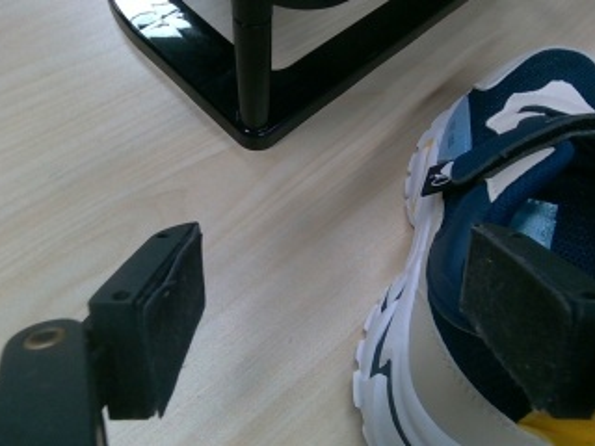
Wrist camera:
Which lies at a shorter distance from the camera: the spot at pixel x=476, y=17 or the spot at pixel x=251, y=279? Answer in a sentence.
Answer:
The spot at pixel x=251, y=279 is closest.
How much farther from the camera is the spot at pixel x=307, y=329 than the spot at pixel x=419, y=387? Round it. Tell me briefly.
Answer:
Something like 0.05 m.
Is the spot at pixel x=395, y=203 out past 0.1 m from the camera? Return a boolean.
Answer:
true
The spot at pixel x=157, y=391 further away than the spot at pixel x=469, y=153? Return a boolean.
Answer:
false
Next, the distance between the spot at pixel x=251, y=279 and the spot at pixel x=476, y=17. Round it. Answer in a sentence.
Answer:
I'd say 0.24 m.
